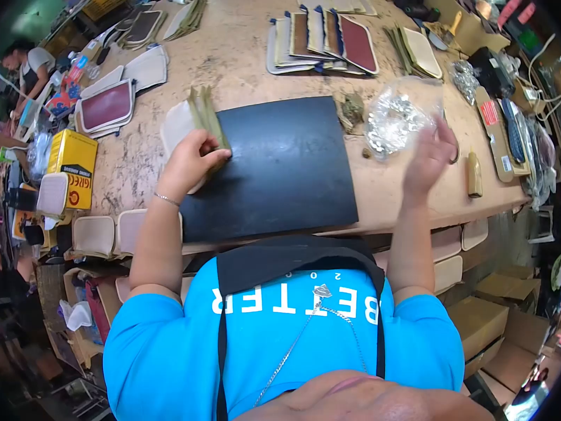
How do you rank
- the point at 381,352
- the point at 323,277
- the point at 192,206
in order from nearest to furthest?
the point at 381,352 → the point at 323,277 → the point at 192,206

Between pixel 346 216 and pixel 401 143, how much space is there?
0.654 feet

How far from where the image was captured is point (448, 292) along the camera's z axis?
3.585ft

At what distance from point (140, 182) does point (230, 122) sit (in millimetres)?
287

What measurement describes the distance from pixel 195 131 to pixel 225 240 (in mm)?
230

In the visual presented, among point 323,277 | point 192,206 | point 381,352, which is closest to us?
point 381,352

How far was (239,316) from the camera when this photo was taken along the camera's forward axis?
0.718 ft

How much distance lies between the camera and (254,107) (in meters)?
0.450

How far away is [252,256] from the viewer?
0.296m

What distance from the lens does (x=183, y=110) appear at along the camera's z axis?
42.4 centimetres

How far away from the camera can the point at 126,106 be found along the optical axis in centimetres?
46.8

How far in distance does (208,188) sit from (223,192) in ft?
0.121

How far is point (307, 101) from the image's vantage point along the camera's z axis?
1.461ft

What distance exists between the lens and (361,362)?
0.545 ft

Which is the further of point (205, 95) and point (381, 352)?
point (205, 95)

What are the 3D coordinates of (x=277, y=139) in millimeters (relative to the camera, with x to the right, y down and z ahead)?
(-7, -152, 445)

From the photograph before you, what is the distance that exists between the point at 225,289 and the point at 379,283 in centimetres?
20.2

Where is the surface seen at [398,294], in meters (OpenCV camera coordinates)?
(0.209, 0.149, 0.320)

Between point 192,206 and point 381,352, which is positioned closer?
point 381,352

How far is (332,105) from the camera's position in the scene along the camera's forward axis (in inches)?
17.57

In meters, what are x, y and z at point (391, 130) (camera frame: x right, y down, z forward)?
(0.274, -0.193, 0.452)

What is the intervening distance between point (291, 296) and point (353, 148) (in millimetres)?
359
